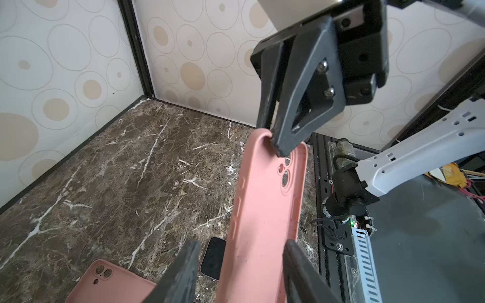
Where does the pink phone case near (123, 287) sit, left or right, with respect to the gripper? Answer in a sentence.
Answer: To center on the pink phone case near (123, 287), the arm must translate left.
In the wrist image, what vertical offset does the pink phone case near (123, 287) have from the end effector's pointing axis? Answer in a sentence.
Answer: The vertical component of the pink phone case near (123, 287)'s offset from the gripper axis, in the wrist image, is 27 cm down.
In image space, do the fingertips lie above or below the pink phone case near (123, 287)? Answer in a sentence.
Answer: In the photo, the fingertips are above the pink phone case near (123, 287).
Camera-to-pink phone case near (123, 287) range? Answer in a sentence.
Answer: Seen from the camera, the pink phone case near (123, 287) lies at a depth of 32 cm.
